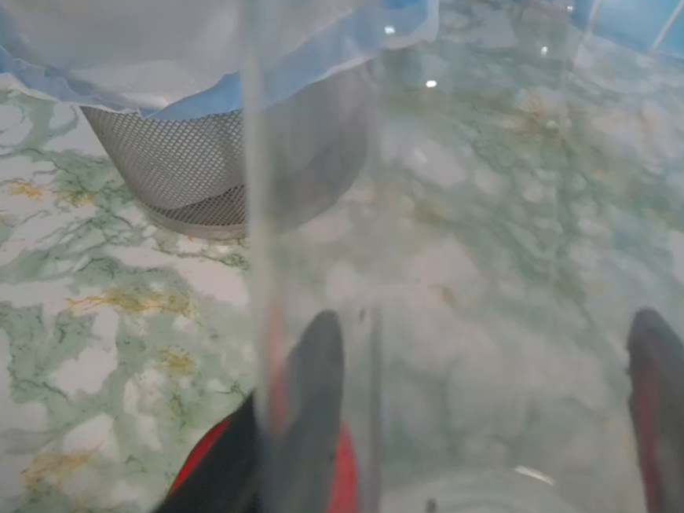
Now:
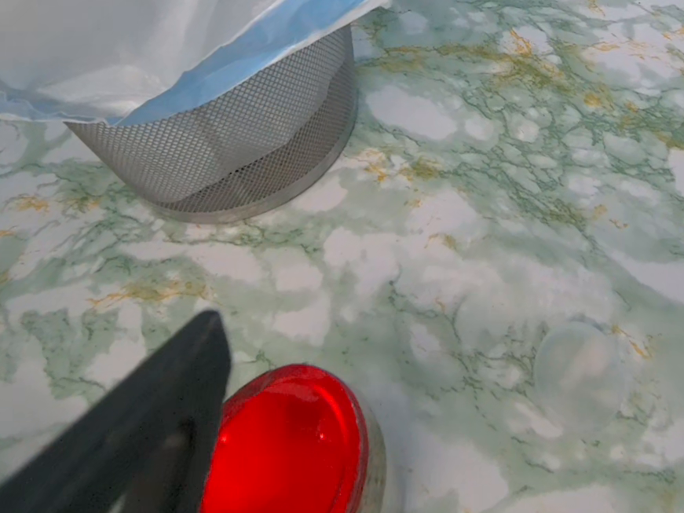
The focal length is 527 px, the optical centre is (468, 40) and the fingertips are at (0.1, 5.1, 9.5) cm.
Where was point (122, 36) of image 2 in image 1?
[171, 31]
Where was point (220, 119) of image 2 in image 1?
[239, 130]
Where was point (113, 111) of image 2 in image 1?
[143, 104]
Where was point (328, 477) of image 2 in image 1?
out of view
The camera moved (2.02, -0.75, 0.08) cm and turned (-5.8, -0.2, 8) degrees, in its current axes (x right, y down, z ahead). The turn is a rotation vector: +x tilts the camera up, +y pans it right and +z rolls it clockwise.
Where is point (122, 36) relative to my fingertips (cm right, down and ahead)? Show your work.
In image 1: (171, 31)
Lens distortion: small
Without the rotation = (171, 31) rotated by (5.8, 0.2, -8) degrees = (170, 19)
Parallax in x = 170 - 122 = 48 px
Pixels from centre = 170 - 468 = -298 px
Depth = (focal length * move right - pixels from centre * move ahead) / parallax = (527 * 2.02 - (-298) * 0.08) / 48 = (1064.54 - (-23.84)) / 48 = 1088.38 / 48 = 22.7 cm
Right of the camera = (x - centre x) * depth / focal length = (122 - 468) * 22.7 / 527 = -14.9 cm
Down from the camera = (y - centre y) * depth / focal length = (36 - 40) * 22.7 / 527 = -0.2 cm
Offset = (right, down, depth) - fingertips = (-14.9, -0.2, 22.7) - (0.1, 5.1, 9.5) = (-15.0, -5.3, 13.2) cm
Between the fingers? no
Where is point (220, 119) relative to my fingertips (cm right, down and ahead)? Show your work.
In image 1: (239, 130)
Lens distortion: small
Without the rotation = (239, 130) rotated by (5.8, 0.2, -8) degrees = (255, 106)
Parallax in x = 255 - 220 = 35 px
Pixels from centre = 255 - 468 = -213 px
Depth = (focal length * move right - pixels from centre * move ahead) / parallax = (527 * 2.02 - (-213) * 0.08) / 35 = (1064.54 - (-17.04)) / 35 = 1081.58 / 35 = 30.9 cm
Right of the camera ~ -14.6 cm
Down from the camera ~ 4.4 cm
Offset = (right, down, depth) - fingertips = (-14.6, 4.4, 30.9) - (0.1, 5.1, 9.5) = (-14.7, -0.7, 21.4) cm
Between the fingers? no
